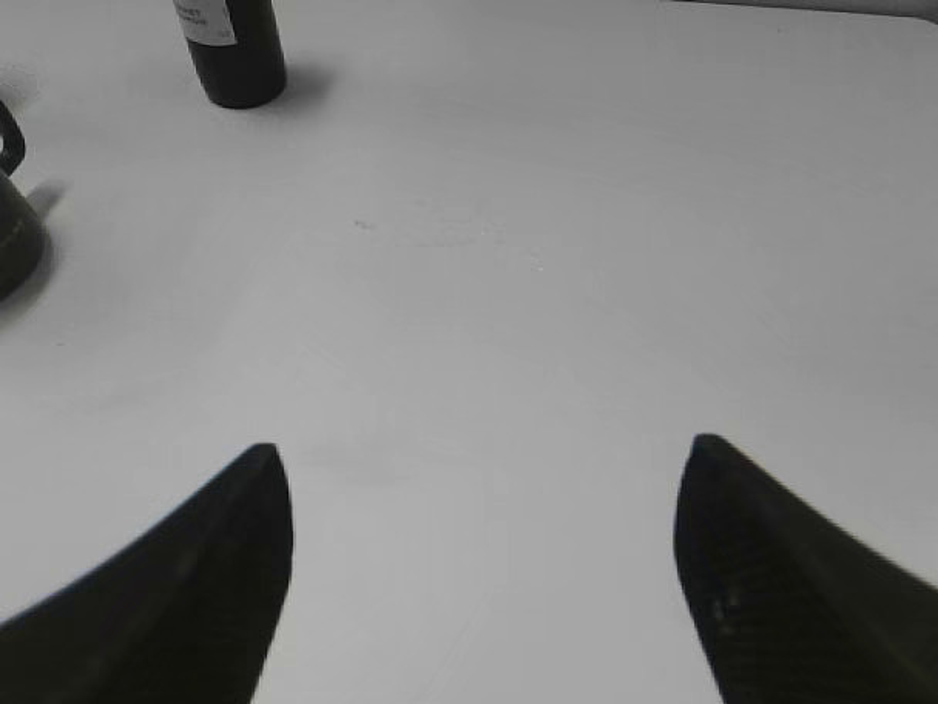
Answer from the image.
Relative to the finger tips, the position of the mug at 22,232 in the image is higher.
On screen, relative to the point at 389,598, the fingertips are higher.
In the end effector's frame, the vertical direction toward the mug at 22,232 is down.
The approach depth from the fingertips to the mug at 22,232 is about 296 millimeters.
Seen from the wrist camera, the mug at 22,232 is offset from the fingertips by 240 millimeters left.
